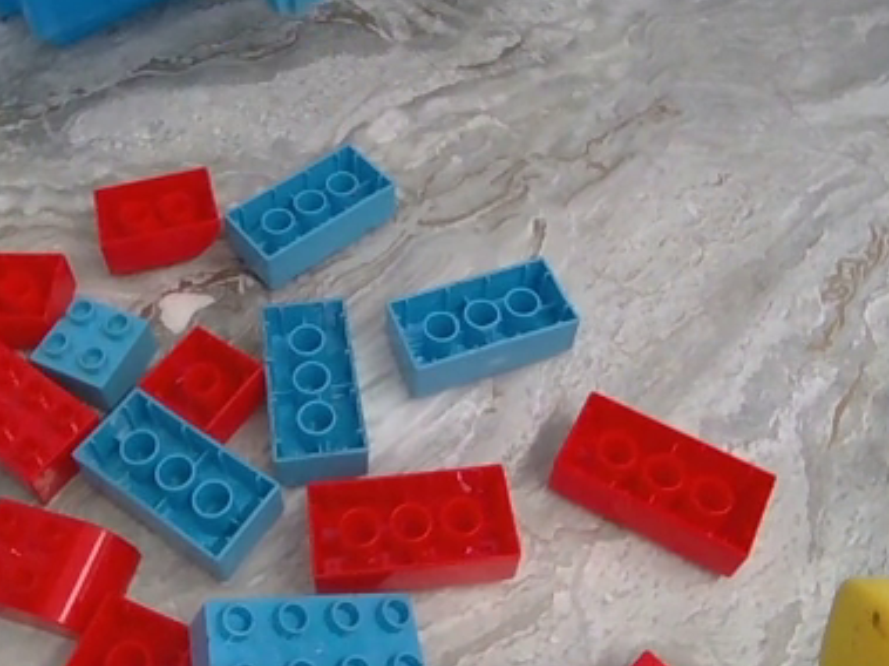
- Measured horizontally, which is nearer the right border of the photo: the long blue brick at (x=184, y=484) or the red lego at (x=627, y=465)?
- the red lego
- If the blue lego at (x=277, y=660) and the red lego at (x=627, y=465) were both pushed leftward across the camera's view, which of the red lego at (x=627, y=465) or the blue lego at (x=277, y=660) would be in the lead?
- the blue lego
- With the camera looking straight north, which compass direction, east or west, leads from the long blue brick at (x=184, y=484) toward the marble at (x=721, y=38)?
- east
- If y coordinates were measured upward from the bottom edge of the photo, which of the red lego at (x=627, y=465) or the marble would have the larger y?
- the marble
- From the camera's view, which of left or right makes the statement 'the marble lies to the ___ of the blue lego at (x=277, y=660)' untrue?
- left
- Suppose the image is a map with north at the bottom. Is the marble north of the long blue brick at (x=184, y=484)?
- no
